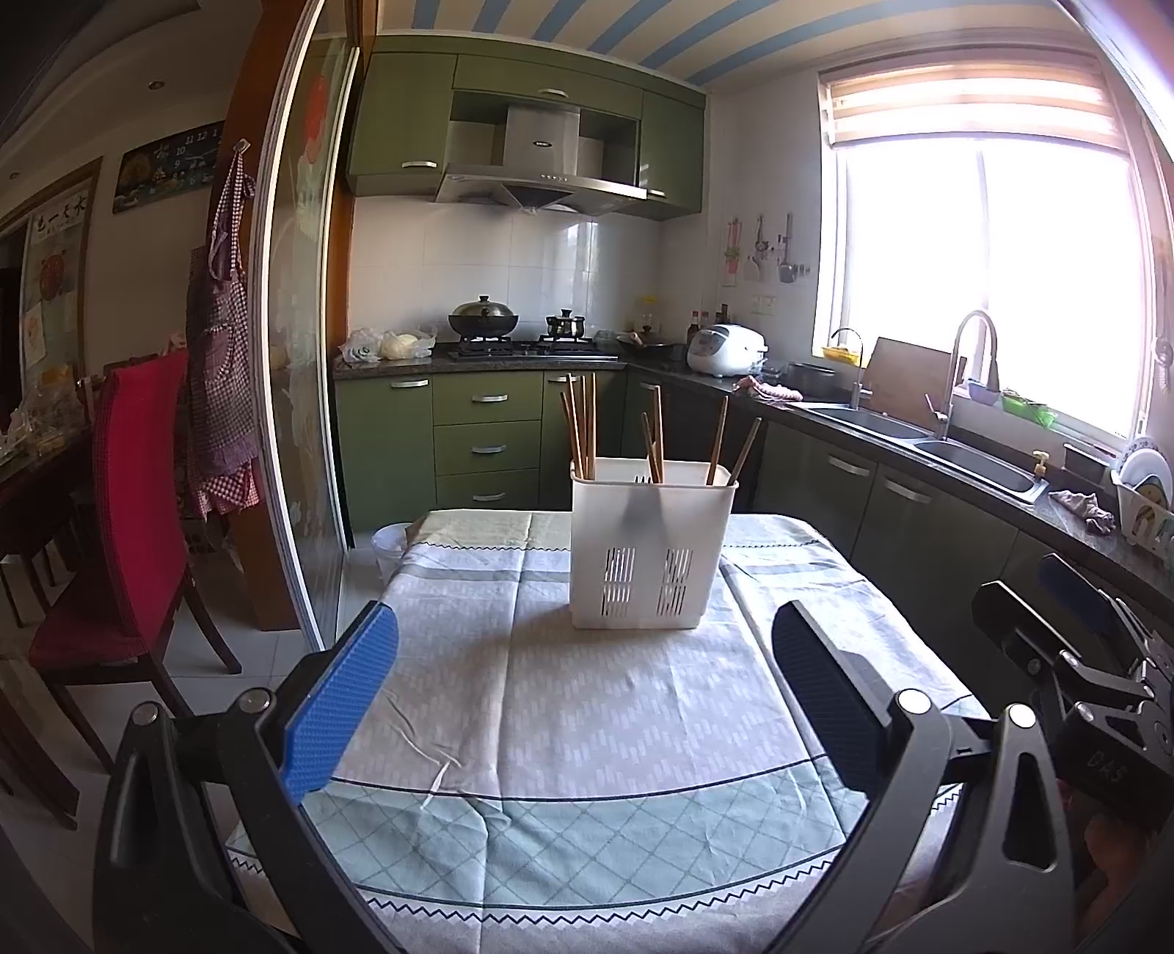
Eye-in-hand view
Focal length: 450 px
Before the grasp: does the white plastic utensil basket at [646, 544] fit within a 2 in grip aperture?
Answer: No
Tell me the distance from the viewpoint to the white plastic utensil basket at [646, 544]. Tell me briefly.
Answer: The range from the camera to the white plastic utensil basket at [646, 544] is 389 mm.
